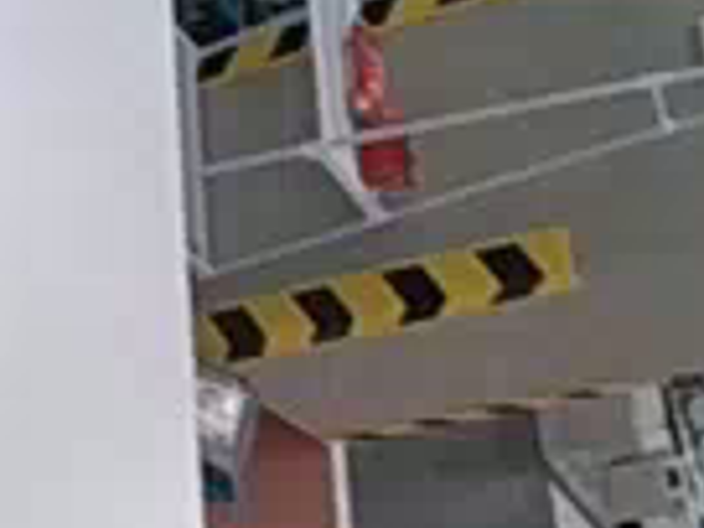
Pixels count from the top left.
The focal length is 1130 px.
farther from lens, the spot at pixel (173,240) or the spot at pixel (230,411): the spot at pixel (230,411)
farther from lens, the spot at pixel (157,116) or the spot at pixel (525,220): the spot at pixel (525,220)
camera depth of the spot at pixel (530,266): 7 feet
distance the spot at pixel (173,240) to the spot at pixel (530,266): 6 feet
estimated depth of the spot at pixel (380,106): 7 feet
measured depth of the spot at pixel (520,33): 8 feet
